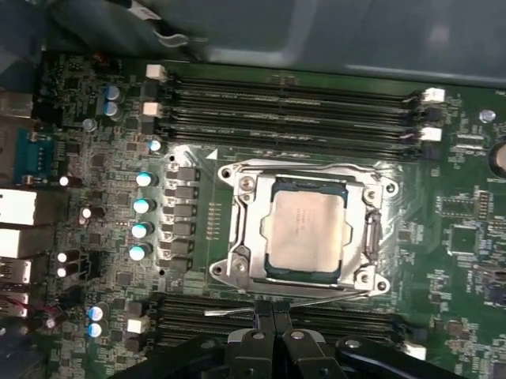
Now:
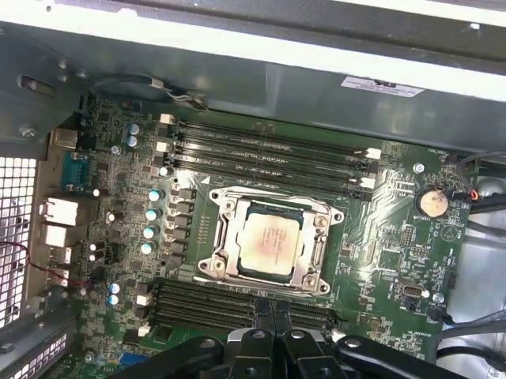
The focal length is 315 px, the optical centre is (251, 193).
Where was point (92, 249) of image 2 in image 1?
[61, 260]
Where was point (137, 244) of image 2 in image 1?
[124, 249]
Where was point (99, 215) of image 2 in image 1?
[70, 214]
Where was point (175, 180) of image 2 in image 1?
[172, 158]
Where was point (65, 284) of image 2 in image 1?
[23, 314]
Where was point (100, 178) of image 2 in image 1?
[70, 164]
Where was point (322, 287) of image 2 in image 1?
[380, 284]
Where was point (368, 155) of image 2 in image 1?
[426, 98]
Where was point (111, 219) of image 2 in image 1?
[87, 215]
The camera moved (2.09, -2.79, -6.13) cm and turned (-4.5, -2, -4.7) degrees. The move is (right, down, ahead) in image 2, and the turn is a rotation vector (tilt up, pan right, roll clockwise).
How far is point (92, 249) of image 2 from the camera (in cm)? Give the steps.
Same point in image 1: (61, 260)
Lens distortion: small
With the camera's turn undone = (61, 260) rotated by (4.5, 2, 4.7) degrees = (74, 219)
Shift in y = 219 - 249 = -30 px
Pixels from centre = 219 - 193 = 26 px
Depth = (focal length * move down - pixels from centre * move ahead) / shift = (315 * (-2.79) - 26 * (-6.13)) / (-30) = (-878.85 - (-159.38)) / (-30) = -719.47 / (-30) = 24.0 cm
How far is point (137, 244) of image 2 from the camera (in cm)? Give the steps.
Same point in image 1: (124, 249)
Lens distortion: small
With the camera's turn undone = (124, 249) rotated by (4.5, 2, 4.7) degrees = (135, 213)
Shift in y = 213 - 244 = -31 px
Pixels from centre = 213 - 193 = 20 px
Depth = (focal length * move down - pixels from centre * move ahead) / shift = (315 * (-2.79) - 20 * (-6.13)) / (-31) = (-878.85 - (-122.6)) / (-31) = -756.25 / (-31) = 24.4 cm
